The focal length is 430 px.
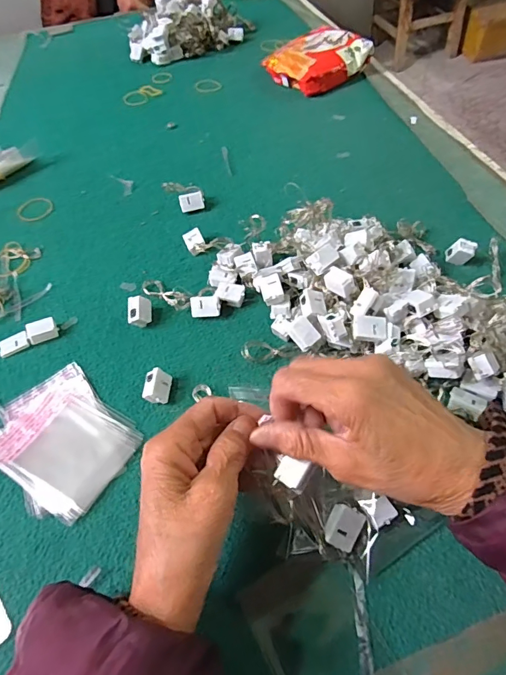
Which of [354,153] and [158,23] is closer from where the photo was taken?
[354,153]

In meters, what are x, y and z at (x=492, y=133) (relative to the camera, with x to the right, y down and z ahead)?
(0.803, -0.684, 1.455)

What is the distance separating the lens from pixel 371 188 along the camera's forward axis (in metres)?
0.522

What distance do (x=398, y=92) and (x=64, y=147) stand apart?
0.492 meters

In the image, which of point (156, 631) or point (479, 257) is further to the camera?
point (479, 257)

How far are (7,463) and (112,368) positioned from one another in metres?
0.111

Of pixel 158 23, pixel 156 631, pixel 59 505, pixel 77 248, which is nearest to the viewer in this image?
pixel 156 631

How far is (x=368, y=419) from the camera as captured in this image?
0.230 meters

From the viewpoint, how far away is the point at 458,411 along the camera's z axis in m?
0.334

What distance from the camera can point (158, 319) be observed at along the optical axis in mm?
426

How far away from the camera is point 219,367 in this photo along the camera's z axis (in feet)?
1.277

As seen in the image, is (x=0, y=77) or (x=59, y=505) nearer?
(x=59, y=505)

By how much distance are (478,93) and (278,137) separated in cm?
144.8

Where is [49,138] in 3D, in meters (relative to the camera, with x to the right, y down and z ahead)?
(-0.291, -0.286, 0.623)

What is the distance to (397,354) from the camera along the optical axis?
351 mm

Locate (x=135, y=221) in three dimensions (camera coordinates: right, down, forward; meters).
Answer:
(-0.139, -0.136, 0.512)

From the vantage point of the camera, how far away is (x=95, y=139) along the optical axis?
2.016 feet

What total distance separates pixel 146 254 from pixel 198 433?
27.8 cm

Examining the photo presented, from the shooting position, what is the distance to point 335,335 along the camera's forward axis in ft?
1.158

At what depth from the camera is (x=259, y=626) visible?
27.5cm

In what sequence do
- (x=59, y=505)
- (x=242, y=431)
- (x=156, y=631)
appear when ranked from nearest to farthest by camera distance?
(x=156, y=631) → (x=242, y=431) → (x=59, y=505)

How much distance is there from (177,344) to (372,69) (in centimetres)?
58.6

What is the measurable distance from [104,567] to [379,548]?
190mm
